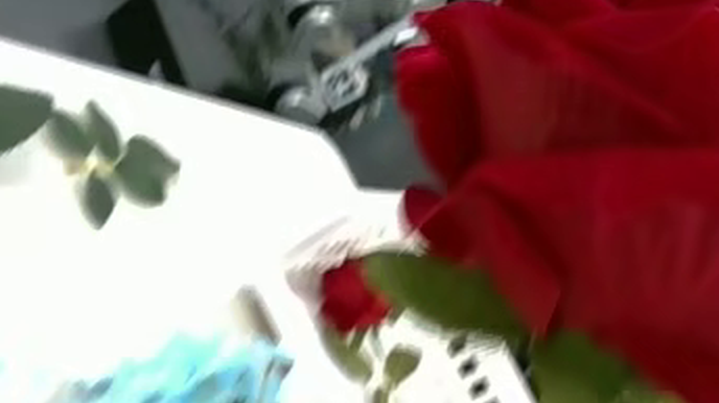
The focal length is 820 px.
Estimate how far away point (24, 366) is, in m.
0.444
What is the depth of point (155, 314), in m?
0.574
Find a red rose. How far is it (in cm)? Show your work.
Position in the image: (345, 295)
Edges: (334, 269), (364, 329)
Size in pixels = √((364 − 334)² + (329 − 269)²) = 67 px
Actual size ≈ 6.2 cm
Distance = focal length × actual size ÷ size in pixels = 820 × 6.2 ÷ 67 = 75.9 cm
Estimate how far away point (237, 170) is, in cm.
79.9
